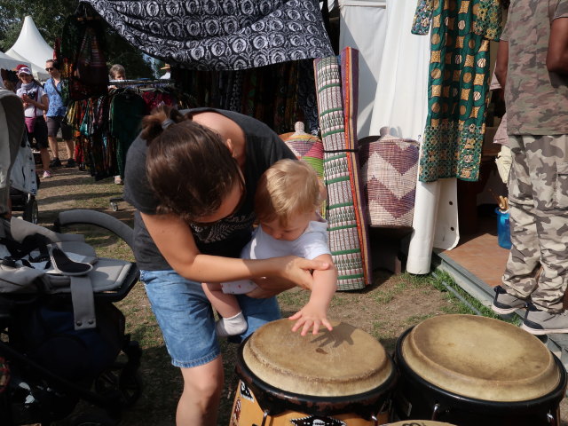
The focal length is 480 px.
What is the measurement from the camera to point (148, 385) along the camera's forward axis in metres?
2.63

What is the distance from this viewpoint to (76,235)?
239 cm

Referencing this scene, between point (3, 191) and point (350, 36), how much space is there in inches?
129

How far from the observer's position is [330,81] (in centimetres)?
372

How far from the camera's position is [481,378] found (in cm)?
131

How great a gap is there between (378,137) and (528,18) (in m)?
1.70

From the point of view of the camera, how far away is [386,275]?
408 centimetres

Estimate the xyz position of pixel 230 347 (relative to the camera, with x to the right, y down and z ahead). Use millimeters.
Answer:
(-334, 837, 2988)

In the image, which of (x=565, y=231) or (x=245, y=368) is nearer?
(x=245, y=368)

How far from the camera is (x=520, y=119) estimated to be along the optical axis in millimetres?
2650

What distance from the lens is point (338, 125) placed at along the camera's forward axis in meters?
3.69

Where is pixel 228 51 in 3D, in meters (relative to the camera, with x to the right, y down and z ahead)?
(-0.48, -1.40, 4.15)

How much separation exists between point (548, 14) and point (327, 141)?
66.9 inches

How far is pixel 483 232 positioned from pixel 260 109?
8.26 feet

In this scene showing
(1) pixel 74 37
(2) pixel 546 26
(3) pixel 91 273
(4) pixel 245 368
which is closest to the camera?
(4) pixel 245 368

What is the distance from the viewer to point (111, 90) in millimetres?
5250

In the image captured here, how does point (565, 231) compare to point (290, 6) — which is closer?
point (565, 231)

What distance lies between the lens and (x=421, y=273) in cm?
392

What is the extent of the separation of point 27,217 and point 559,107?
4585mm

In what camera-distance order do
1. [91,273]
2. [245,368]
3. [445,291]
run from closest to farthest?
1. [245,368]
2. [91,273]
3. [445,291]

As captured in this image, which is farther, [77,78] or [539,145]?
[77,78]

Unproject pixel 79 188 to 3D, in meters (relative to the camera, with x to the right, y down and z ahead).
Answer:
(-3.34, -0.40, 7.84)

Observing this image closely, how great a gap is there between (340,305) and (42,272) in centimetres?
223
